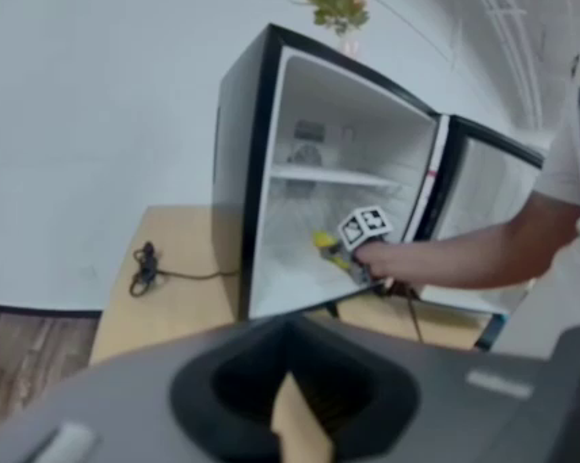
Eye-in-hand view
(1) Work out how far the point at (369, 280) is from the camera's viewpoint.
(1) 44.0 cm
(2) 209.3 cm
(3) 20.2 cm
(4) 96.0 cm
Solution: (1) 44.0 cm
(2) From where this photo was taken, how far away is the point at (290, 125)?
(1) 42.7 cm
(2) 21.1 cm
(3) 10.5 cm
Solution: (1) 42.7 cm
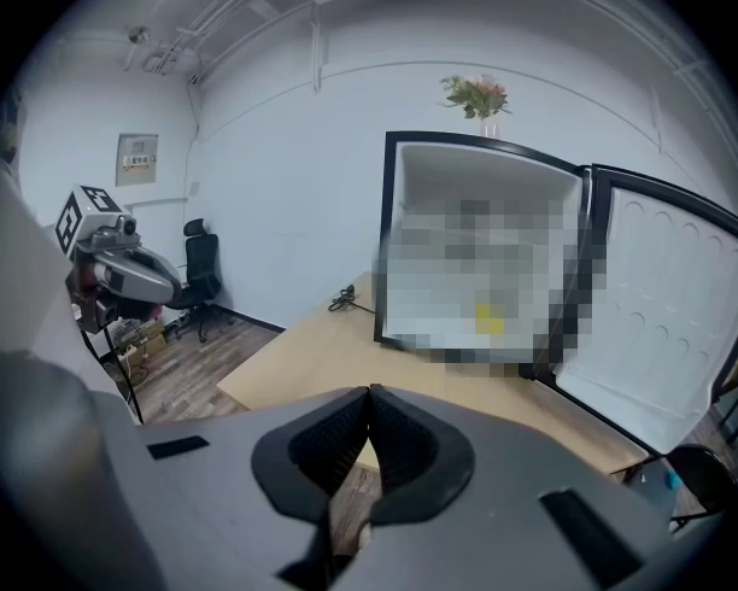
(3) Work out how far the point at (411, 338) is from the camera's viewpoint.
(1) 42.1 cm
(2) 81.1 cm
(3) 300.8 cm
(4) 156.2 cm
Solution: (1) 42.1 cm
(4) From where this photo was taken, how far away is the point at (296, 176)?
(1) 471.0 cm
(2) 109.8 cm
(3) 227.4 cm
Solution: (2) 109.8 cm
